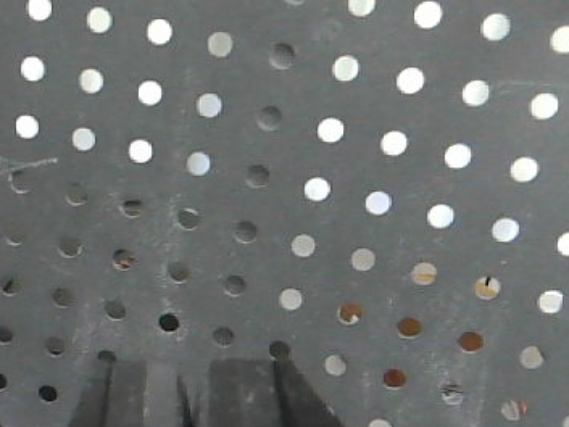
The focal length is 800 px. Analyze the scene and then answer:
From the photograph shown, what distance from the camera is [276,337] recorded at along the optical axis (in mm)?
229

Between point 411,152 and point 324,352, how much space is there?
6.2 centimetres

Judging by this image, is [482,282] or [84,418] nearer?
[84,418]

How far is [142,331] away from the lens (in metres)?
0.233

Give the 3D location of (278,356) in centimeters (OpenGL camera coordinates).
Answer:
(-0.2, -4.1, -23.1)

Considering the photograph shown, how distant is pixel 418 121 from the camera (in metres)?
0.209

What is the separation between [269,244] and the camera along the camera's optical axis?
222 millimetres

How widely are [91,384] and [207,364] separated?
13.2cm

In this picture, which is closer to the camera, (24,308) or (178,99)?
(178,99)

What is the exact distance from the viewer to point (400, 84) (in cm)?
20.7

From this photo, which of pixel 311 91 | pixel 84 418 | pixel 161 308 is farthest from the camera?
pixel 161 308

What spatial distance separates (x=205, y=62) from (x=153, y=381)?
123 mm

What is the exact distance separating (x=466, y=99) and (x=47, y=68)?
11.0 cm

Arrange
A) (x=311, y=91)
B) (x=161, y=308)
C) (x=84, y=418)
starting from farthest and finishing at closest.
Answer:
(x=161, y=308) → (x=311, y=91) → (x=84, y=418)

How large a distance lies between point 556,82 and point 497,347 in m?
0.071

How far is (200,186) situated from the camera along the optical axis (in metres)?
0.219

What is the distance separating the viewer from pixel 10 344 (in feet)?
0.780

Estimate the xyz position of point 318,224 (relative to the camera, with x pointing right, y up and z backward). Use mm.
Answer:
(9, -3, -219)

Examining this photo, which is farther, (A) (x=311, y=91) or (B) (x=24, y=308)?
(B) (x=24, y=308)

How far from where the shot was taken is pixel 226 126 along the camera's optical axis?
214 mm

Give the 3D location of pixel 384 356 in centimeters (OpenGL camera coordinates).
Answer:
(2.7, -4.0, -22.7)

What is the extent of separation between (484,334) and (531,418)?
2.8cm

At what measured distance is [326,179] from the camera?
0.215 metres
